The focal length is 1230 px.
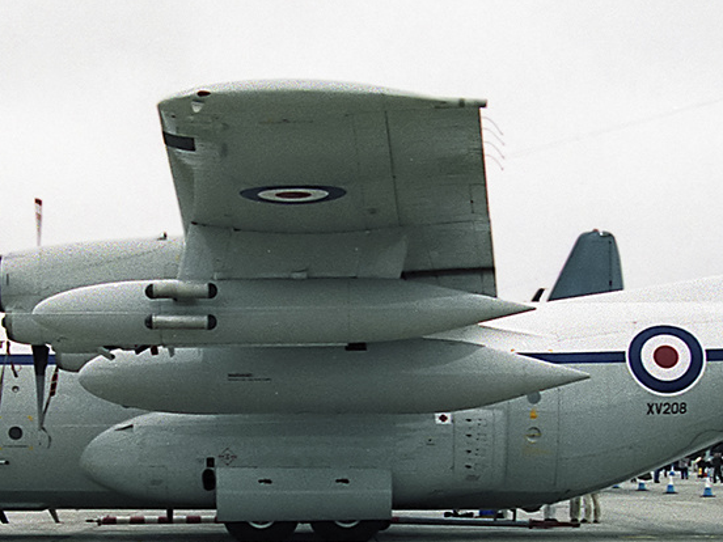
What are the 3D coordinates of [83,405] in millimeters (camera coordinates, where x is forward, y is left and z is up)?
(18315, 4200, -2027)

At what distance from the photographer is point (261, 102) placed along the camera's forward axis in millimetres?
11929

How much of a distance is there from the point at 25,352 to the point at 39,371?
179 cm

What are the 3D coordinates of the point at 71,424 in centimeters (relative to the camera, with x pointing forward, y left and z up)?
(1823, 437, -231)

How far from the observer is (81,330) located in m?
14.9

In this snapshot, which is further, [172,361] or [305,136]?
[172,361]

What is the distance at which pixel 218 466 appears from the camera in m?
17.1

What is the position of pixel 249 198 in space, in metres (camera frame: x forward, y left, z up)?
(14.11, 1.28, 0.80)

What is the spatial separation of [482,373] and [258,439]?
3327mm

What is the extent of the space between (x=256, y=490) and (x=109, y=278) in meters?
3.61

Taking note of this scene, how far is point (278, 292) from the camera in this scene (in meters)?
15.2

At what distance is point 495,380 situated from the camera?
631 inches

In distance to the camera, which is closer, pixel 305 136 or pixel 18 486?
pixel 305 136

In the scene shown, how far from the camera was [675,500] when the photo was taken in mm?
35316

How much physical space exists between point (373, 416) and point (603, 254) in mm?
19814

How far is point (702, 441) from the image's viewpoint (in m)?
18.4

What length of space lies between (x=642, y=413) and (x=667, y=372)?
683mm

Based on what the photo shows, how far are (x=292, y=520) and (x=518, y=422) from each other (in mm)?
3594

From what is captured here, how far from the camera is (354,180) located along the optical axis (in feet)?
45.1

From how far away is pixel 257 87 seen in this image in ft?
38.6
